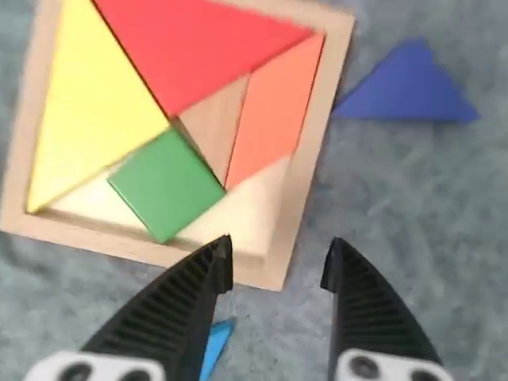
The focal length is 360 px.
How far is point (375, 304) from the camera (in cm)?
9.3
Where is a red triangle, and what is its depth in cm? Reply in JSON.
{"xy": [190, 44], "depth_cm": 14.5}
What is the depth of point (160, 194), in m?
0.15
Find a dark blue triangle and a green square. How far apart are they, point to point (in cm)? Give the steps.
Dark blue triangle: pixel (405, 88), depth ≈ 14.9 cm
Green square: pixel (166, 186), depth ≈ 15.3 cm
Difference in the image plane ≈ 10.7 cm
Depth difference = 15.3 - 14.9 = 0.4 cm
Straight-line distance = √(difference in the image plane² + depth difference²) = √(10.7² + 0.4²) = 10.7 cm
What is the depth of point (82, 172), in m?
0.15
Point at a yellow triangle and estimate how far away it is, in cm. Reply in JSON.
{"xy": [88, 118], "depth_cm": 14.7}
